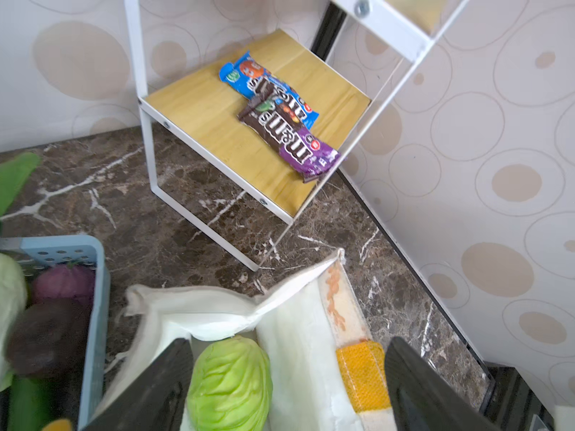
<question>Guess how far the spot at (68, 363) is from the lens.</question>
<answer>The spot at (68, 363) sits about 20.8 cm away.</answer>
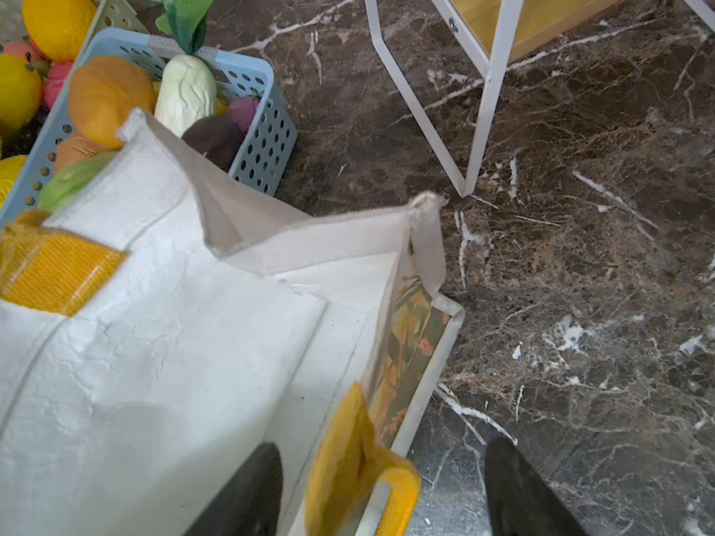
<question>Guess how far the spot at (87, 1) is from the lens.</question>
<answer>The spot at (87, 1) sits about 39.8 cm away.</answer>
